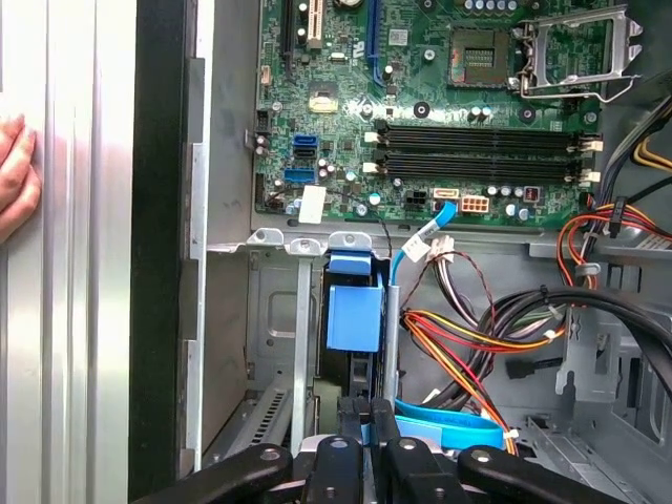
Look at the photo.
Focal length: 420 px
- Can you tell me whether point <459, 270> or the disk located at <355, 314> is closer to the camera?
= disk located at <355, 314>
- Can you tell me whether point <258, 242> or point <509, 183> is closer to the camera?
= point <258, 242>
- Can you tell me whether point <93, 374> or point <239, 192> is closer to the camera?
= point <239, 192>
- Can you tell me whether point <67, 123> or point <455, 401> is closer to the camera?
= point <455, 401>
